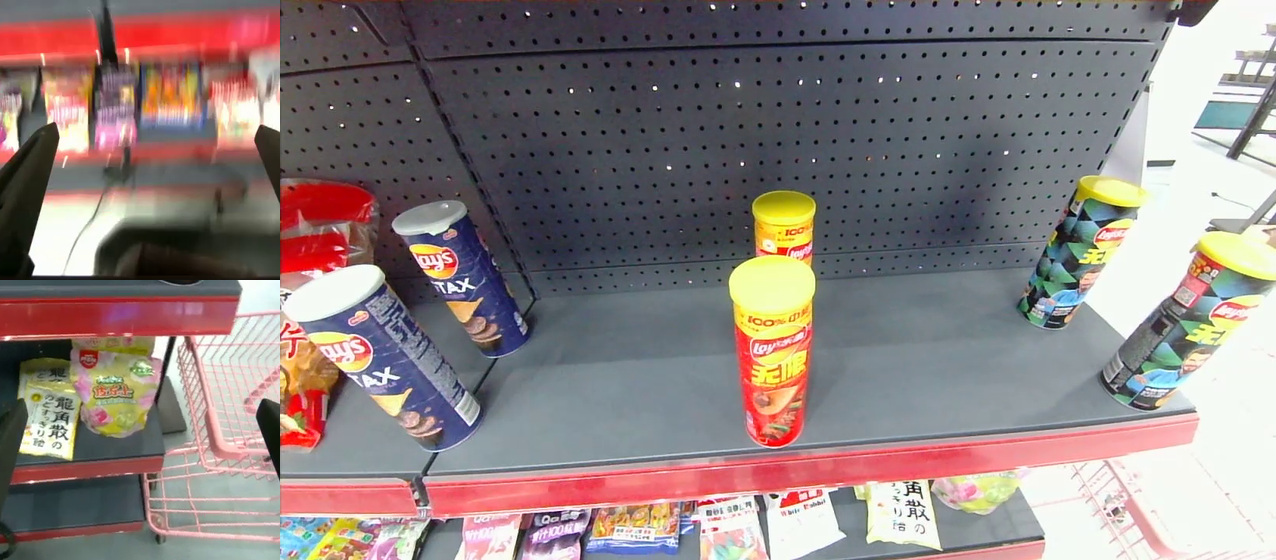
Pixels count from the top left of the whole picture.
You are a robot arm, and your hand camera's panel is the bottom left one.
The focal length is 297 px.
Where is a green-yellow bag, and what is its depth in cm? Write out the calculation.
Position in the image: (119, 388)
Edges: (75, 390), (153, 399)
Span in the image = √((153 − 75)² + (399 − 390)²) = 79 px
Actual span ≈ 15.8 cm
Depth = focal length × actual span / span in the image = 297 × 15.8 / 79 = 59.4 cm
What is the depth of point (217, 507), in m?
1.099
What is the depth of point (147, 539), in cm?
106.0
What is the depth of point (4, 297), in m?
0.280
